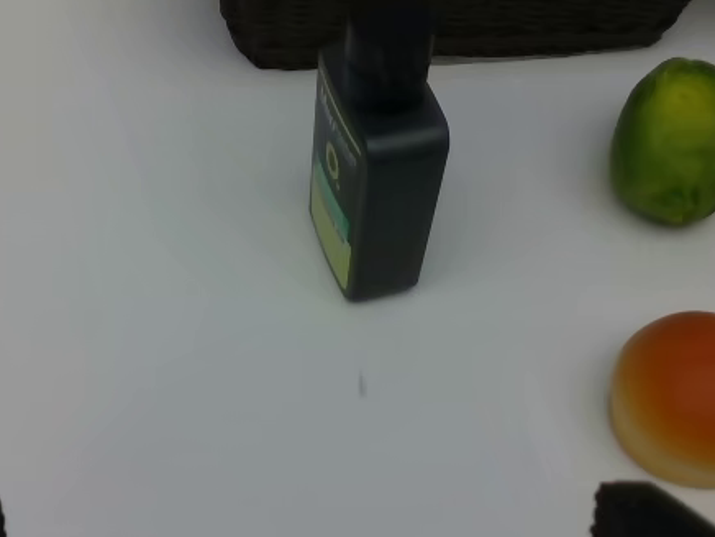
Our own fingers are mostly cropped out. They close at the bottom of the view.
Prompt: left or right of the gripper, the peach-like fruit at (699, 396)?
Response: Right

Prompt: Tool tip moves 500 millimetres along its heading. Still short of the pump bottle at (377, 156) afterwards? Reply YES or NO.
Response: NO

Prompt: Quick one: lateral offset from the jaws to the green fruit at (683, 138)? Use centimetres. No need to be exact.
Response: 17 centimetres to the right

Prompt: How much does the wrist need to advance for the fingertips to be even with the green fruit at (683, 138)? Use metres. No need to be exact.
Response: ~0.31 metres

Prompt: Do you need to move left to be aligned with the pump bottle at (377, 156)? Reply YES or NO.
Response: NO

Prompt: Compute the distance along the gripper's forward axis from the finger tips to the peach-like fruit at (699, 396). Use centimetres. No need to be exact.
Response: ~21 centimetres

